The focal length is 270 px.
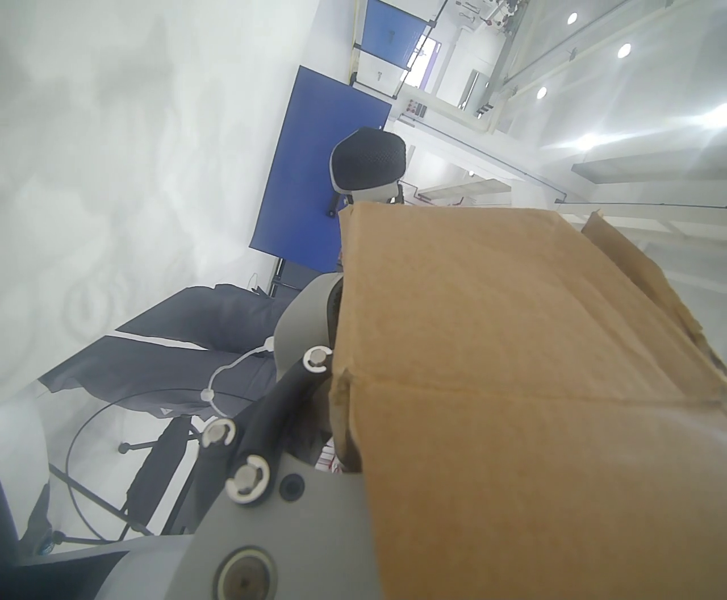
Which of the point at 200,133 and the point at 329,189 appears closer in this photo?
the point at 200,133

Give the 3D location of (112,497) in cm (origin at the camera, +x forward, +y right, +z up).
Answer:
(142.9, -137.5, -113.1)

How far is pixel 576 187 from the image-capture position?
4.829 m

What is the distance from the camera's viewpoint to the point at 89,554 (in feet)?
1.061

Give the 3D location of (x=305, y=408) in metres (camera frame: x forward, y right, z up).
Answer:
(0.078, -0.014, -0.031)

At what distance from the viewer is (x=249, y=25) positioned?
26.8cm

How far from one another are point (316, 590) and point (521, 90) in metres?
6.778

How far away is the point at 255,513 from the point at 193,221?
1.080 ft

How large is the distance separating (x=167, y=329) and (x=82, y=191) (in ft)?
2.729

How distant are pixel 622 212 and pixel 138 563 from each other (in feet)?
19.283

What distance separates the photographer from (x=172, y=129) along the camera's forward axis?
0.217 m

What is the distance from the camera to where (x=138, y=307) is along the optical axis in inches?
9.95

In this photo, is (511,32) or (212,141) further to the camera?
(511,32)

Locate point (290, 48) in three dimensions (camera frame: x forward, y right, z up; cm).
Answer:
(40.4, -9.7, 39.2)

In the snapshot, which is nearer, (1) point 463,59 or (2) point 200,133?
(2) point 200,133

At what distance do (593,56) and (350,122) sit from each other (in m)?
5.752

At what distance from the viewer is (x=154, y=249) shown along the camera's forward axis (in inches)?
9.81

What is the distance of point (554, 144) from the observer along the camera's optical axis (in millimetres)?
4655

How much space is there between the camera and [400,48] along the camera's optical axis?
381.4 cm

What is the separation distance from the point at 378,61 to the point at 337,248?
5107 millimetres

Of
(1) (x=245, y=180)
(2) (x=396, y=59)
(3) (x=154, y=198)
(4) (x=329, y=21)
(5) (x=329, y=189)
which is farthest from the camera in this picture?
(2) (x=396, y=59)

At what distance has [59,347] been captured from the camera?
172mm

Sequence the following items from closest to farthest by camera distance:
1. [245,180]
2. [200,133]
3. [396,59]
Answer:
[200,133] → [245,180] → [396,59]
